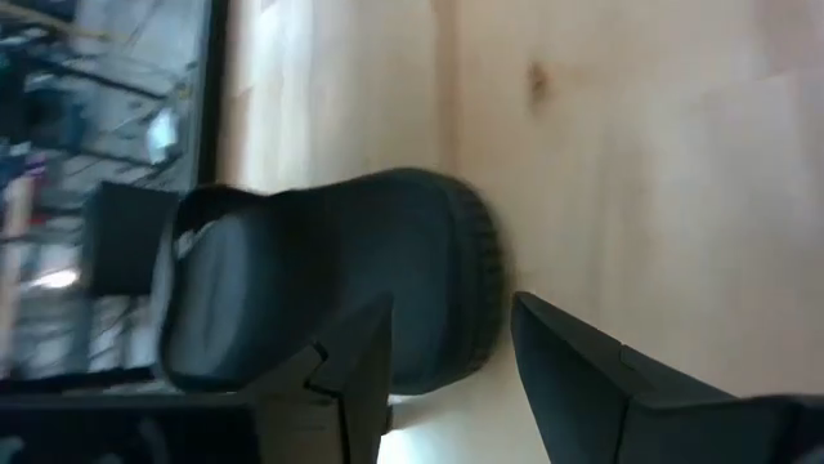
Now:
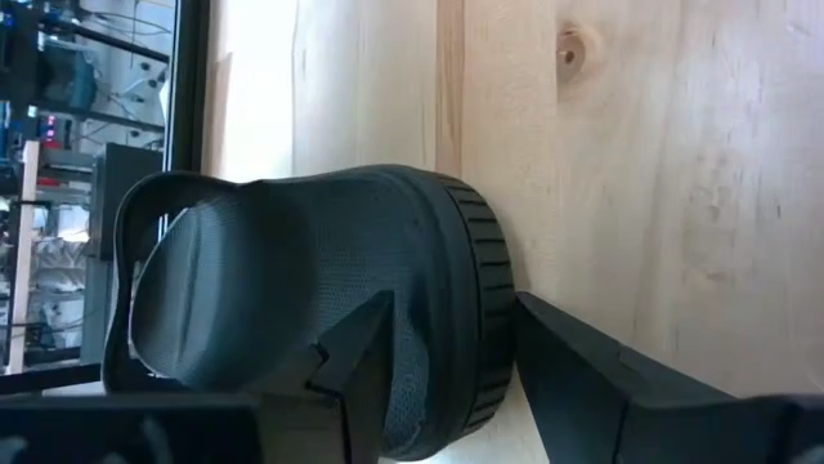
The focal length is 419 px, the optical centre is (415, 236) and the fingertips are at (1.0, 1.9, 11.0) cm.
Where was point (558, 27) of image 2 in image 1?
[528, 66]
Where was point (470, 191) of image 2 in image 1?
[470, 189]
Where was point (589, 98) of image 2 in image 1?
[553, 114]
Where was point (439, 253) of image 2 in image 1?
[453, 246]
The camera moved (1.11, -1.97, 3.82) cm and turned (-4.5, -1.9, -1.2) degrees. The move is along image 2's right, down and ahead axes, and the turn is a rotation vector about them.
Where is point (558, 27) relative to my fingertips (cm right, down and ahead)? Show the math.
Same point in image 1: (528, 66)
Lens distortion: small
Without the rotation = (528, 66) rotated by (4.5, 1.9, 1.2) degrees = (552, 27)
Shift in x = 552 - 558 = -6 px, too small to triangulate
Estimated depth ~ 12.2 cm
Right of the camera = (x - centre x) * depth / focal length = (558 - 415) * 12.2 / 419 = 4.2 cm
Down from the camera = (y - centre y) * depth / focal length = (27 - 236) * 12.2 / 419 = -6.1 cm
Offset = (right, down, depth) - fingertips = (4.2, -6.1, 12.2) - (1.0, 1.9, 11.0) = (3.2, -8.0, 1.2) cm
Would the fingertips close on that exact spot? no
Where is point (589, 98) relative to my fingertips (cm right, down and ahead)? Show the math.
Same point in image 1: (553, 114)
Lens distortion: small
Without the rotation = (553, 114) rotated by (4.5, 1.9, 1.2) degrees = (575, 79)
Shift in y = 79 - 98 = -19 px
Pixels from centre = 79 - 236 = -157 px
Depth = (focal length * move down - pixels from centre * move ahead) / shift = (419 * (-1.97) - (-157) * 3.82) / (-19) = (-825.43 - (-599.74)) / (-19) = -225.69 / (-19) = 11.9 cm
Right of the camera = (x - centre x) * depth / focal length = (589 - 415) * 11.9 / 419 = 4.9 cm
Down from the camera = (y - centre y) * depth / focal length = (98 - 236) * 11.9 / 419 = -3.9 cm
Offset = (right, down, depth) - fingertips = (4.9, -3.9, 11.9) - (1.0, 1.9, 11.0) = (3.9, -5.8, 0.9) cm
Would the fingertips close on that exact spot? no
